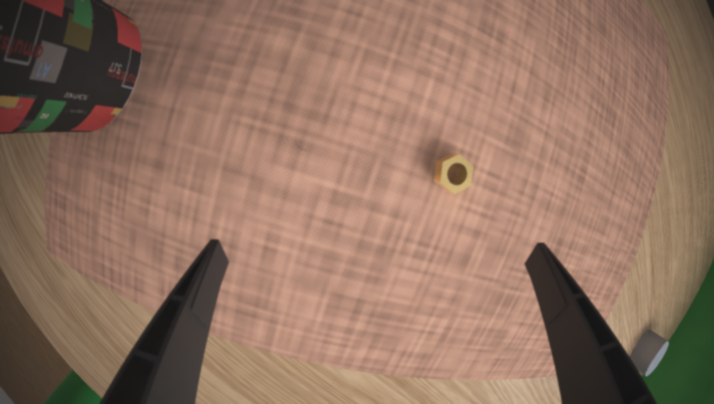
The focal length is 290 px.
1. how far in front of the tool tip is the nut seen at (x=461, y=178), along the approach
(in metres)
About 0.049 metres.
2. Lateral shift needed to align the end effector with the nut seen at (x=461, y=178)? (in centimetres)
Right by 4.0 centimetres.
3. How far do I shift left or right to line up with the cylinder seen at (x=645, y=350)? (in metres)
Right by 0.340 metres.
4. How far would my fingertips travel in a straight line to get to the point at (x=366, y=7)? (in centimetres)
About 11.2 centimetres.
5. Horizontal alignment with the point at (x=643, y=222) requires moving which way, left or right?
Right.
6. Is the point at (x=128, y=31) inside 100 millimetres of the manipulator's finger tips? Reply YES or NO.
NO.
